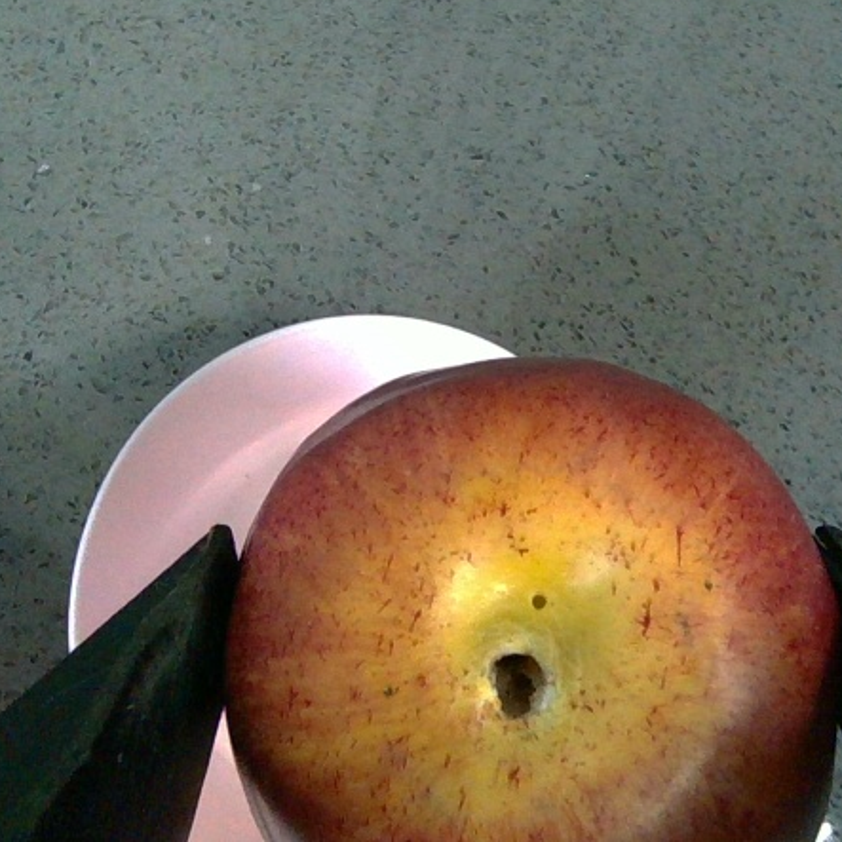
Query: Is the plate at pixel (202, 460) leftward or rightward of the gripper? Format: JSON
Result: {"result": "left"}
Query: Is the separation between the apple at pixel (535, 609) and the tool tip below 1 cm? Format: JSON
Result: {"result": false}
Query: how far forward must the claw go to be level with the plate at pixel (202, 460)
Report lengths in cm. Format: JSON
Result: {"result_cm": 5.9}
